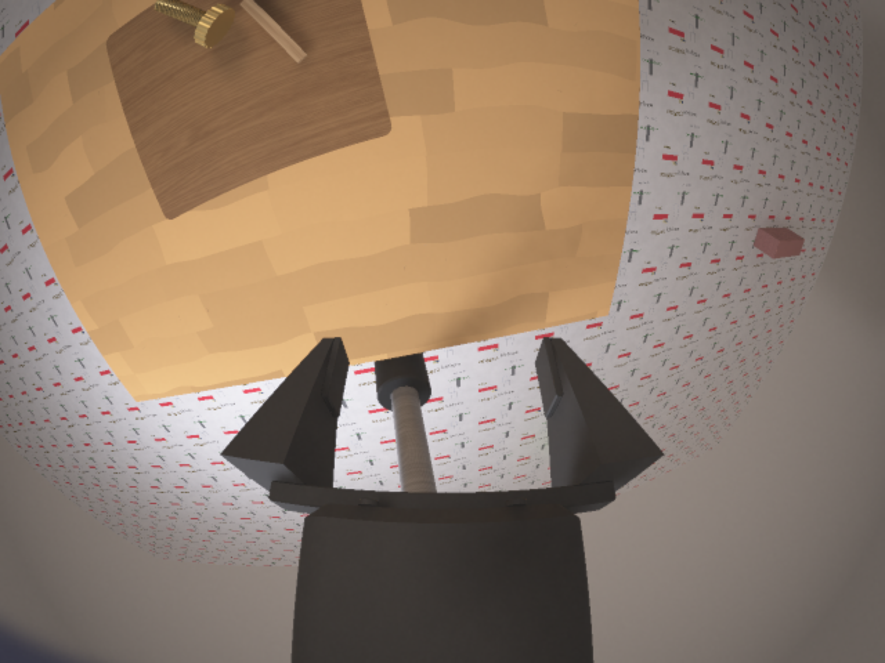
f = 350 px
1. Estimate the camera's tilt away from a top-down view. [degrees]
39
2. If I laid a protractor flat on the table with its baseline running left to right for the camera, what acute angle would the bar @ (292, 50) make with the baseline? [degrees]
55
